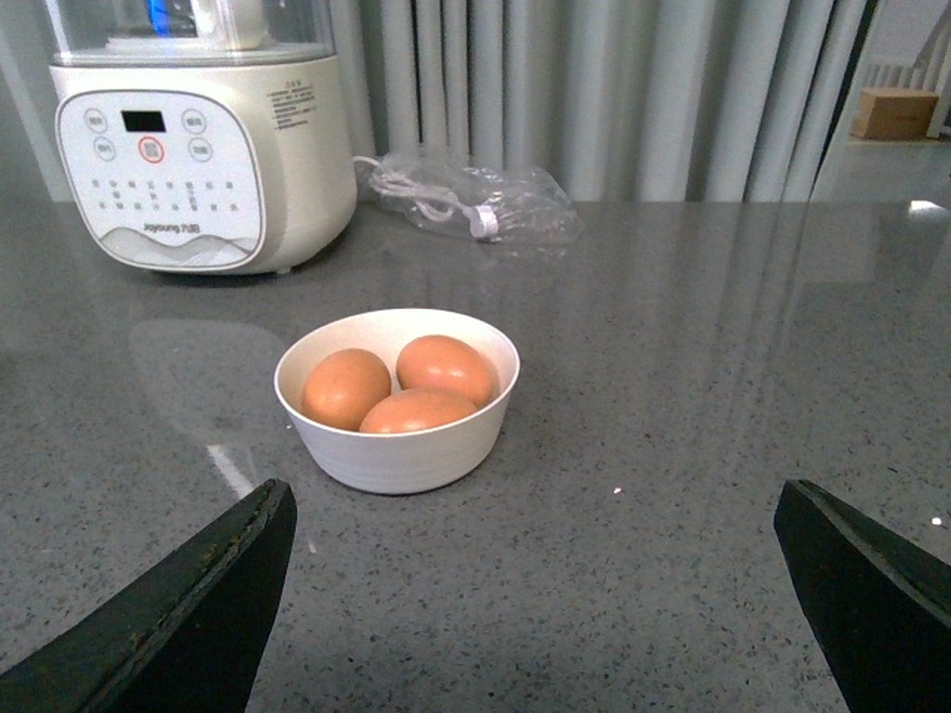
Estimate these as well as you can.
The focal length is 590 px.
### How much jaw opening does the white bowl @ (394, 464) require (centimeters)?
10.5 cm, roughly.

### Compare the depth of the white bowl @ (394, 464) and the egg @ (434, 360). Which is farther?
The egg, it's more distant.

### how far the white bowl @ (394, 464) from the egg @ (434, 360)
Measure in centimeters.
About 6.7 cm apart.

